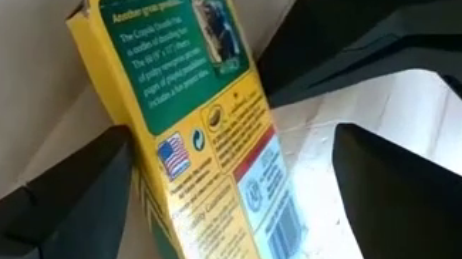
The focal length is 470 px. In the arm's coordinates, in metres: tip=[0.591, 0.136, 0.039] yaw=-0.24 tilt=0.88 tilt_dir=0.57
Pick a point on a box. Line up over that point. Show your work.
Box: at (176, 106)
Spot straight below the gripper: (203, 157)
Error right in the image ~ -0.010 m
Error up in the image ~ 0.012 m
Image right, in the arm's axes = (cos(yaw), sin(yaw)) = (cos(-0.24), sin(-0.24)) = (0.971, -0.238)
Image up, in the arm's axes = (-sin(yaw), cos(yaw)) = (0.238, 0.971)
Move = error right * image right + error up * image up = -0.010 * (0.971, -0.238) + 0.012 * (0.238, 0.971) = (-0.007, 0.014) m
Goal = tip + move = (0.591, 0.136) + (-0.007, 0.014) = (0.584, 0.150) m
Length of the move = sqrt((-0.007)**2 + 0.014**2) = 0.016 m
Lined up already (within 0.02 m)? 0.016 < 0.02, so yes
